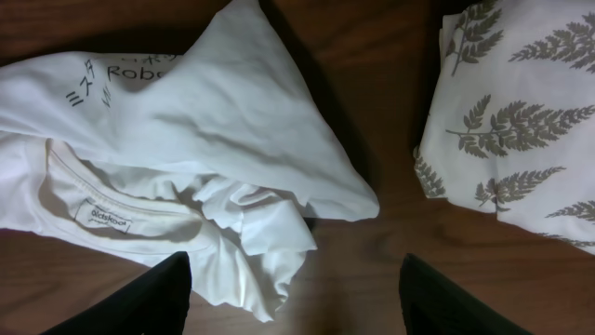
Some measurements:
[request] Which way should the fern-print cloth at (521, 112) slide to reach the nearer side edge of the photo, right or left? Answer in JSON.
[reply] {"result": "right"}
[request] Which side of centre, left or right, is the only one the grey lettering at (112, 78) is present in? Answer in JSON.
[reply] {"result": "left"}
